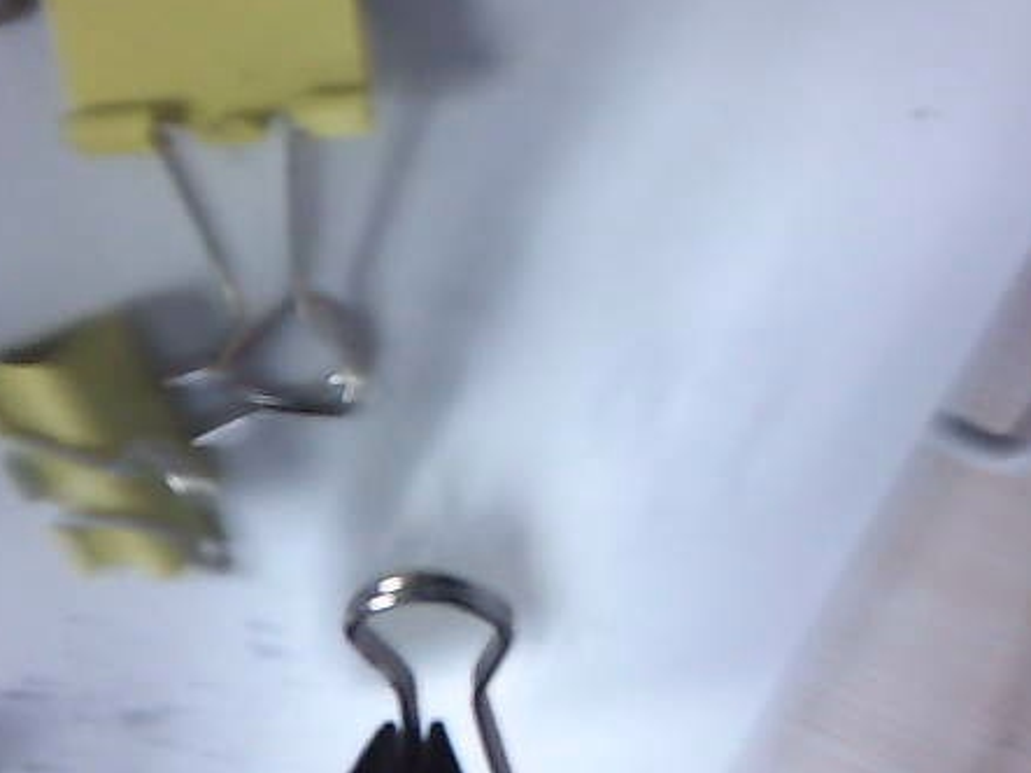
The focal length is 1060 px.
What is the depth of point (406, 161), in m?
0.109
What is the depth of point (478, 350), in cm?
11.7
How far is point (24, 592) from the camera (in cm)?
12.0
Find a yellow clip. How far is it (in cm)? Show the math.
Position in the image: (222, 38)
Opposite edges: (62, 55), (361, 32)
Size in pixels = √((361 - 62)² + (55 - 32)²) = 300 px
True size ≈ 2.7 cm
Depth = focal length · true size / size in pixels = 1060 · 2.7 / 300 = 9.5 cm
